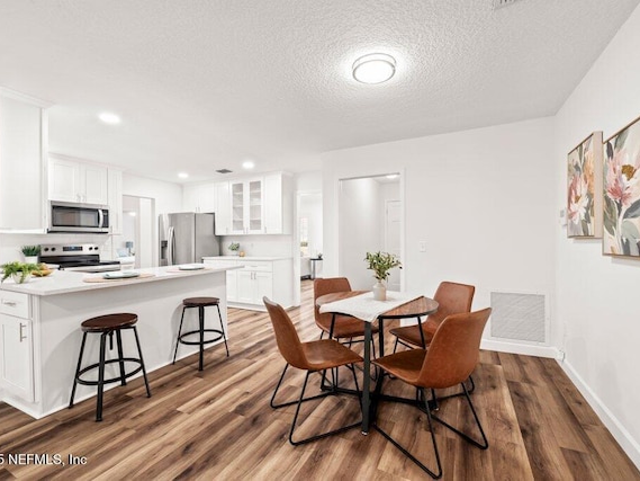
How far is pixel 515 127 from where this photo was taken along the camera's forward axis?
3.39 metres

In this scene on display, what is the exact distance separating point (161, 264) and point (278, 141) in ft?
12.6

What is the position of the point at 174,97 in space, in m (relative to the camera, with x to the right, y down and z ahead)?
(-1.28, -1.26, 2.74)

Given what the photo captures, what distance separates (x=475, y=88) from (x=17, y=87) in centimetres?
378

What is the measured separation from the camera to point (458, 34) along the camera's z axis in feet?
6.26

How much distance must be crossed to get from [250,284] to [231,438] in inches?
144

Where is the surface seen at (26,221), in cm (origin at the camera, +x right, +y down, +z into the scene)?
(-260, -17, 276)

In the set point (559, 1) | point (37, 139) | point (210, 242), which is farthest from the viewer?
point (210, 242)

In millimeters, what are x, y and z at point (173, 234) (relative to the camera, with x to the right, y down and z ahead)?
(-2842, -110, 6040)

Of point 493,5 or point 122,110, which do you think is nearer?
point 493,5

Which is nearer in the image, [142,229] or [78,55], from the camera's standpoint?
[78,55]

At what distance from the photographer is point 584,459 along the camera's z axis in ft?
5.77

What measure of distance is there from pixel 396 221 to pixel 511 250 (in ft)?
12.6

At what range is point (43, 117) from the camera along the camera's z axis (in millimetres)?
2824

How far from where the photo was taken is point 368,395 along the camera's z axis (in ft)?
6.57

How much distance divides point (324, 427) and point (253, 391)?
30.5 inches

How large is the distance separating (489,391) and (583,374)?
735mm

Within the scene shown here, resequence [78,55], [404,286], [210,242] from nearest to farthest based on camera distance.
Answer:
[78,55] < [404,286] < [210,242]

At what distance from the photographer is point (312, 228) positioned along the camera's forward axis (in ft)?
34.3

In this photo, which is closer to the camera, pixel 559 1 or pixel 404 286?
pixel 559 1

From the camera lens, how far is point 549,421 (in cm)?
211

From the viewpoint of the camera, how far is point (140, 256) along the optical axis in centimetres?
658

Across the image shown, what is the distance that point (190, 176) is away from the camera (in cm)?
611
